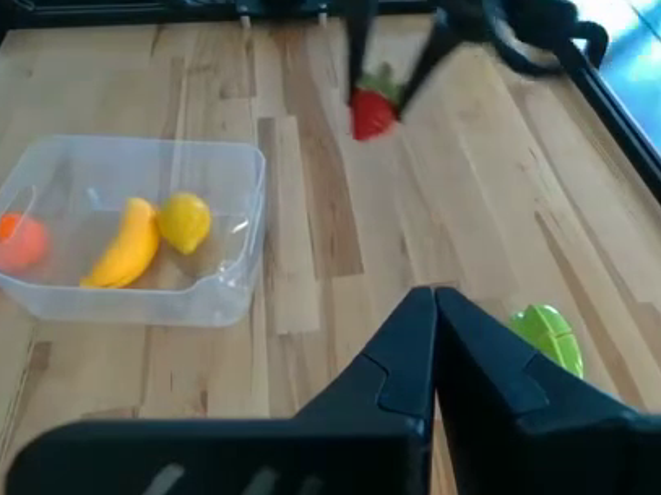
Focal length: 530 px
Direction to move the gripper sideways, toward the banana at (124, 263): left.
To be horizontally centred in the photo, the lemon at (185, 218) would need to move right.
